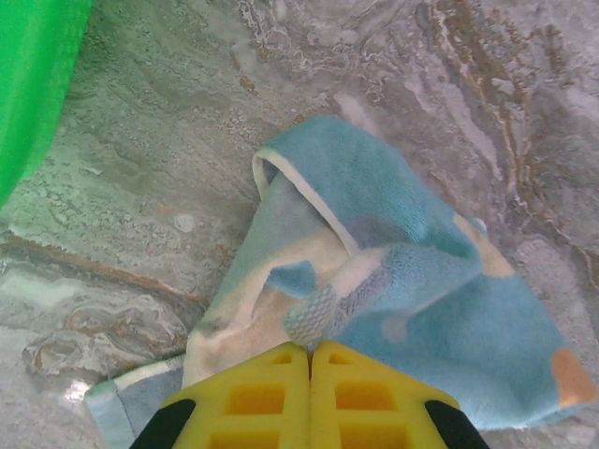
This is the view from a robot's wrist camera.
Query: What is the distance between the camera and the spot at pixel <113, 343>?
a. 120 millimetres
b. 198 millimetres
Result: b.
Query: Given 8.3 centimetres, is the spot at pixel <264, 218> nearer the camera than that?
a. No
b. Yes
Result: a.
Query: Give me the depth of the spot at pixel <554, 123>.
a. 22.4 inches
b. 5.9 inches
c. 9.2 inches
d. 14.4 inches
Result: c.
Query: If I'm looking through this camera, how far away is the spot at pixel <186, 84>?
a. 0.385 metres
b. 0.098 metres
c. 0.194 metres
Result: c.
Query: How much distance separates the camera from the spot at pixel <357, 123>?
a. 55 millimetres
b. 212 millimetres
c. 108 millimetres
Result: b.
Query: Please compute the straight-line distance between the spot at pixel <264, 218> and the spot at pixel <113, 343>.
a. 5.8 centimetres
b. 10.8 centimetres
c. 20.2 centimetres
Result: b.
